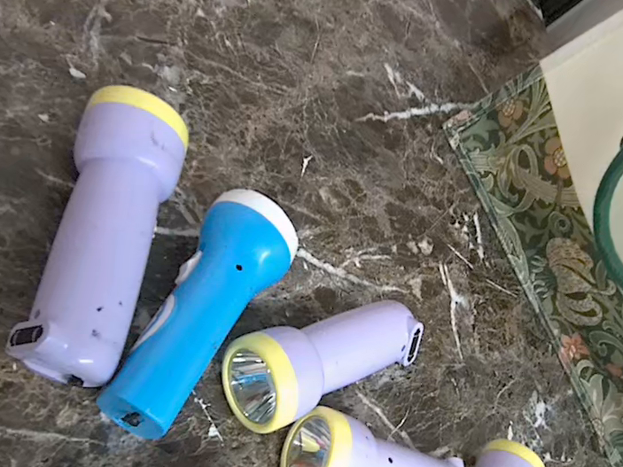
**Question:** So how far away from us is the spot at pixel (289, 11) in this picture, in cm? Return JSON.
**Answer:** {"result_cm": 43.6}

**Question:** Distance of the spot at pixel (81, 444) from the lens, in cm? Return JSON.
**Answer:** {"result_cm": 25.4}

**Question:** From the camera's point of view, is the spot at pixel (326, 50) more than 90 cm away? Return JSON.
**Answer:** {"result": false}

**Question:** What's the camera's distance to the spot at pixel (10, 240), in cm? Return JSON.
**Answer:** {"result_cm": 27.1}

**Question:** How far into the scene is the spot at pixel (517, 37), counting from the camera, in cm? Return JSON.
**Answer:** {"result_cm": 65.1}

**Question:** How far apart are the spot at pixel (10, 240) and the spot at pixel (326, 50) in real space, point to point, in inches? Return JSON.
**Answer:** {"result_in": 10.1}

